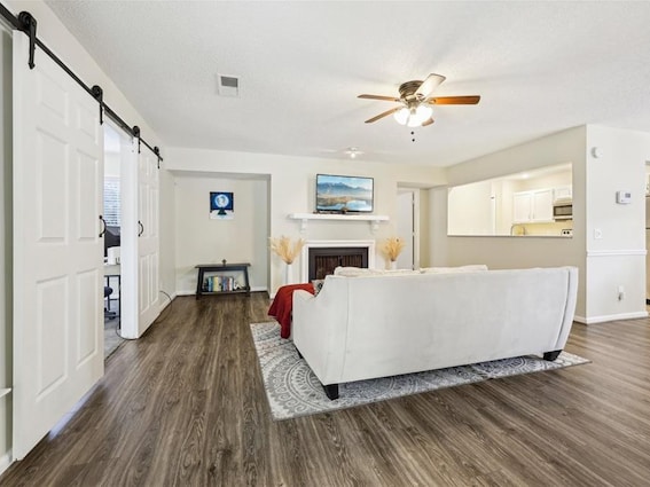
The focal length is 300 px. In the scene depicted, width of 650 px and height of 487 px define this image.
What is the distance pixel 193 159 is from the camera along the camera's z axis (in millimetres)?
5029

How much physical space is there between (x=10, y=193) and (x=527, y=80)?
377 cm

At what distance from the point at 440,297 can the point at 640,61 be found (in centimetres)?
250

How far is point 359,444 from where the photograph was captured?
5.40 feet

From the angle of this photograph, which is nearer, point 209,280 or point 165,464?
point 165,464

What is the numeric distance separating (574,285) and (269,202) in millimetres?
4482

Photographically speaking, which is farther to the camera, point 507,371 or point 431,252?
point 431,252

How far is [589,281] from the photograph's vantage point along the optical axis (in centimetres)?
385

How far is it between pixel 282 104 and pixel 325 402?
2.89 meters

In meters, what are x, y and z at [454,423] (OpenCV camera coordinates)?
(0.78, 1.08, 1.83)

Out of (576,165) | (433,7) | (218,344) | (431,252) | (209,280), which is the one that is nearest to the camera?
(433,7)

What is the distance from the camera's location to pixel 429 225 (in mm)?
7179

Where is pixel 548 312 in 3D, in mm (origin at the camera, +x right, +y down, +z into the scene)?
(1880, 577, 2540)

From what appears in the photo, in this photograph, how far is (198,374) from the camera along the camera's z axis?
8.12ft

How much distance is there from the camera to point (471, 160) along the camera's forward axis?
227 inches

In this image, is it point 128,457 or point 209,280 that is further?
point 209,280

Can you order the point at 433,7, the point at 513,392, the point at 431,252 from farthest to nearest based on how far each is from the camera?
the point at 431,252
the point at 513,392
the point at 433,7

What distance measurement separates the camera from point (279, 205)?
5.43 m

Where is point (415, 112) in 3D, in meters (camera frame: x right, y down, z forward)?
(0.82, -1.19, 2.75)

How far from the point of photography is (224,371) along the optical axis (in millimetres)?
2522

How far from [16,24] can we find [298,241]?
13.8 ft

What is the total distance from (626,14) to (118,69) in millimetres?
3717

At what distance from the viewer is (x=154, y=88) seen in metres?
2.95
